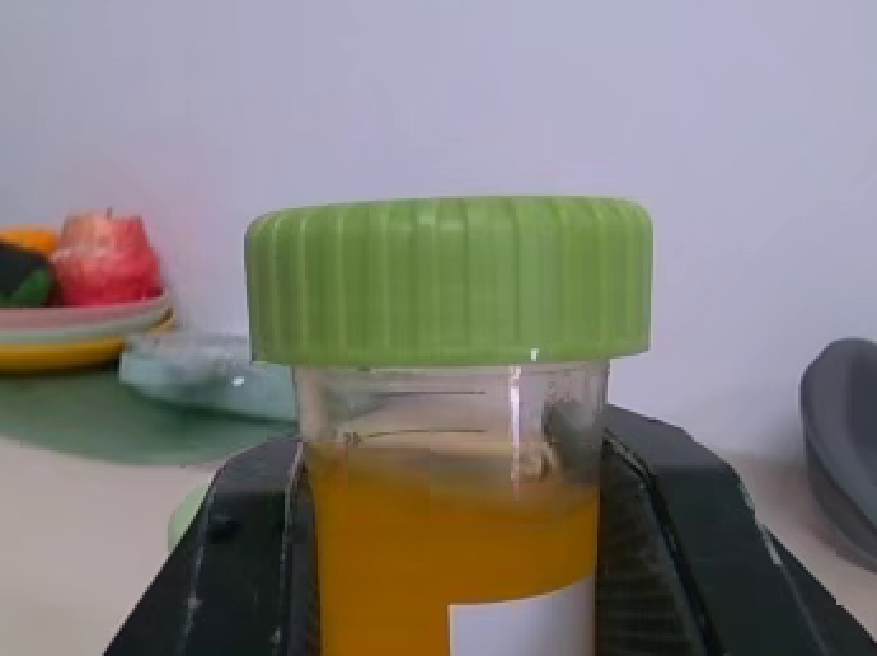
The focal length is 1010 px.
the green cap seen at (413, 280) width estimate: 1.2 cm
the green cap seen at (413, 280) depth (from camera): 7.2 cm
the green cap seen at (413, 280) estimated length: 3.1 cm
